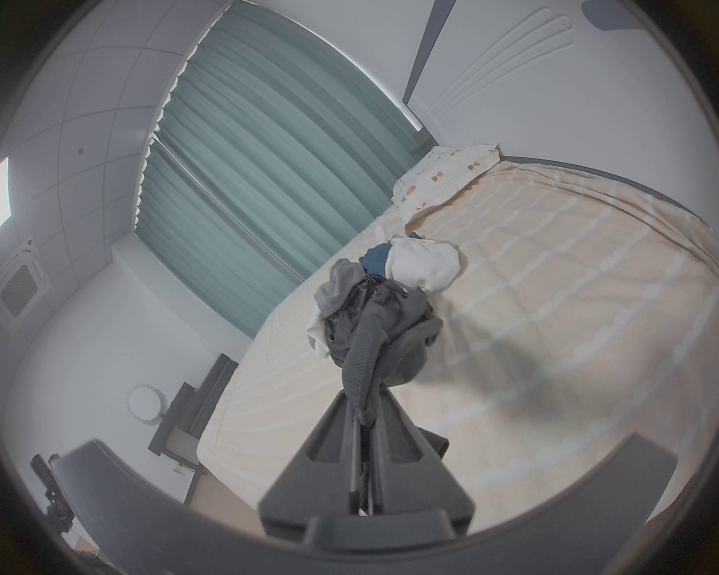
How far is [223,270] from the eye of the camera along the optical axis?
211.8cm

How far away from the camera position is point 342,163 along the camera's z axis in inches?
54.18

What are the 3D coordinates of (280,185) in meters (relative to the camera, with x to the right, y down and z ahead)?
(-0.682, -0.890, 1.505)

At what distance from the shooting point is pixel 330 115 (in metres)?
1.16

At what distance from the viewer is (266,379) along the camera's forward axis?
2.368 feet

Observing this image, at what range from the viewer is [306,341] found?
2.287 feet

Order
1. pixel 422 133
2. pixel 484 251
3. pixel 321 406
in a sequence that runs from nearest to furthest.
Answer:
pixel 484 251 < pixel 321 406 < pixel 422 133

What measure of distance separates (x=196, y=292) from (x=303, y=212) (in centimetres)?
220.5

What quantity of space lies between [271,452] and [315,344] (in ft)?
1.04

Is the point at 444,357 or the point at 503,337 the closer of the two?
the point at 503,337

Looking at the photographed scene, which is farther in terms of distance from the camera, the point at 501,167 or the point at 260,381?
the point at 260,381

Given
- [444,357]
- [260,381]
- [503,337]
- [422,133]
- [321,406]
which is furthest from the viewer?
[422,133]

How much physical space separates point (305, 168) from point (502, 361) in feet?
5.67

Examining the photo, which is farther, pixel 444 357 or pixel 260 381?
pixel 260 381

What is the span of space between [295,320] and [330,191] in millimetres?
1103

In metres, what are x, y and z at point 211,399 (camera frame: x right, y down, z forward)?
(-1.928, 1.458, 1.940)

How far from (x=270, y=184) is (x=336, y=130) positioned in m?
0.72

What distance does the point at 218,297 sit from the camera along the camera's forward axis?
240.2cm

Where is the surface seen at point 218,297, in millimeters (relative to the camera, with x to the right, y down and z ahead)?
(-1988, 142, 2401)

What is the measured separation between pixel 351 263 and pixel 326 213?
1.29 metres

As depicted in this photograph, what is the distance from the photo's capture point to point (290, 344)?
80.7 centimetres

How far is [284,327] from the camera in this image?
108.3cm

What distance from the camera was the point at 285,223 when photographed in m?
1.71
